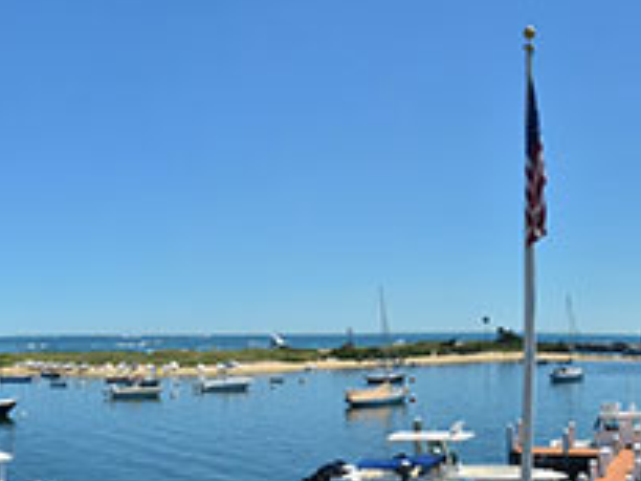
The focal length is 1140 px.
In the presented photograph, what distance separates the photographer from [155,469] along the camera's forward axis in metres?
34.0

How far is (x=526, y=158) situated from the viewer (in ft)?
33.2

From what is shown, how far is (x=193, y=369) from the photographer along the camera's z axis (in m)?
73.6

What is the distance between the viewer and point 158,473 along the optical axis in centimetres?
3343
